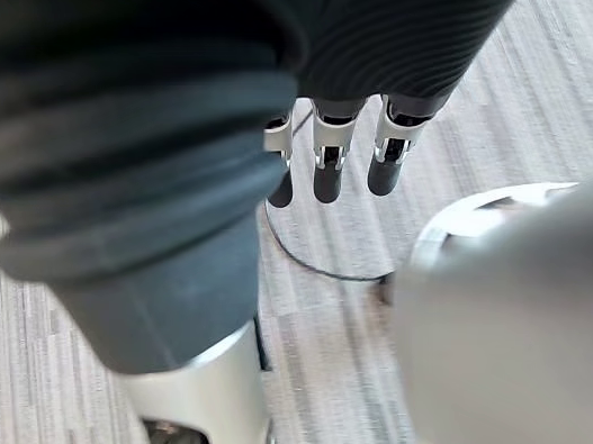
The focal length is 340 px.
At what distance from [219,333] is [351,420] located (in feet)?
1.92

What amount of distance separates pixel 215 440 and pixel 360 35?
84mm

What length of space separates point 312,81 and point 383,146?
0.268ft

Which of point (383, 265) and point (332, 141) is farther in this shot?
point (383, 265)

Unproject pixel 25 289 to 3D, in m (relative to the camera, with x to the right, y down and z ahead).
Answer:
(-0.695, 0.173, 0.880)

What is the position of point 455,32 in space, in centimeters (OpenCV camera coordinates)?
(3.1, -3.7, 6.7)

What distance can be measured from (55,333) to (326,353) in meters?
0.68

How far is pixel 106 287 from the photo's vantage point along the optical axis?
0.05 meters

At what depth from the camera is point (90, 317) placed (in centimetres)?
5.7

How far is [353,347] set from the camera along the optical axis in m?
0.56

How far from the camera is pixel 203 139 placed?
5.0 cm

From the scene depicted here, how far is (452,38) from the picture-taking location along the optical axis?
6.9cm

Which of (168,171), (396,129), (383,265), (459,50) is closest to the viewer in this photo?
(168,171)

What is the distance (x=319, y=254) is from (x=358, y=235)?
0.08 m

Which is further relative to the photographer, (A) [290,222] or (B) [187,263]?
(A) [290,222]

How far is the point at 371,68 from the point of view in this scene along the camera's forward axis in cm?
7.4

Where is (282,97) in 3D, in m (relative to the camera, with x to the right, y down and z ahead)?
(-0.002, -0.022, 0.062)

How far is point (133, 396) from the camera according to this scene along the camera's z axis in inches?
2.60

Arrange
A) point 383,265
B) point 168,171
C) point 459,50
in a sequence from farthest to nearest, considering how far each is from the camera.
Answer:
point 383,265 → point 459,50 → point 168,171

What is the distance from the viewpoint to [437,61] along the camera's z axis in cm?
7.5

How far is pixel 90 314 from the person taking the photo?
5.6 centimetres

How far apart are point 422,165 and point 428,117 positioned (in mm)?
460
